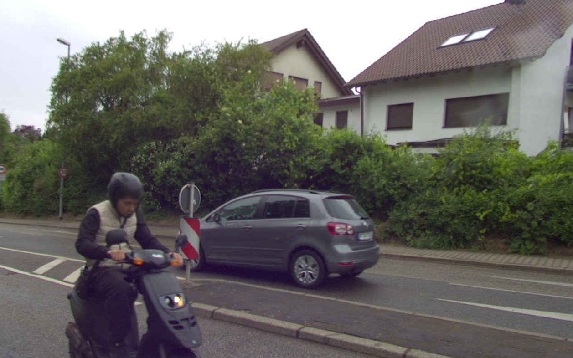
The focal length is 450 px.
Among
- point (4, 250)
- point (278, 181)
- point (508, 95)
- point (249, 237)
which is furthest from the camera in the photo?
point (508, 95)

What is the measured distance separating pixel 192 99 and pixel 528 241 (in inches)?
578

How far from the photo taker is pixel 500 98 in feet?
70.8

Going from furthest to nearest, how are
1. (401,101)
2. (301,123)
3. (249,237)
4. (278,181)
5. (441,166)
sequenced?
(401,101) > (278,181) > (301,123) > (441,166) > (249,237)

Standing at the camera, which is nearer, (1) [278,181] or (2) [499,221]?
(2) [499,221]

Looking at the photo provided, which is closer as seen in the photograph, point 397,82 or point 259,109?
point 259,109

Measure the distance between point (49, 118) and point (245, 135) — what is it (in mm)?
13640

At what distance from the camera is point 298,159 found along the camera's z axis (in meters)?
16.4

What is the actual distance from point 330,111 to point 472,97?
10509mm

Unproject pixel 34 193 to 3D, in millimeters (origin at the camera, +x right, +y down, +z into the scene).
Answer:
(-15704, 897, 26603)

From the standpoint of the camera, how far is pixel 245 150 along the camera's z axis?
1694cm

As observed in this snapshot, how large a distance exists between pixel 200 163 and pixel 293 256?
12.0 meters

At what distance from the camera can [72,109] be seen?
22488mm

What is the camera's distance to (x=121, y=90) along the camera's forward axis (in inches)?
842

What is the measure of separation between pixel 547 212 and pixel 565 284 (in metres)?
1.76

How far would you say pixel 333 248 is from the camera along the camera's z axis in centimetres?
713

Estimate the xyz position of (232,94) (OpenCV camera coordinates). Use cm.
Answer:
(-221, -334, 1842)

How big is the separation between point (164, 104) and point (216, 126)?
552cm

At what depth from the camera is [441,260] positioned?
11702mm

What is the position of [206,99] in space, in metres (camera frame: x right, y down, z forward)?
(-3.40, -3.28, 19.02)

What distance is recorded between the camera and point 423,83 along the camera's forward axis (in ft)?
79.4

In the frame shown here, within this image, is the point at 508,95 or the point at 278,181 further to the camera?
the point at 508,95

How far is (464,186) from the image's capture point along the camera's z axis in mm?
13761
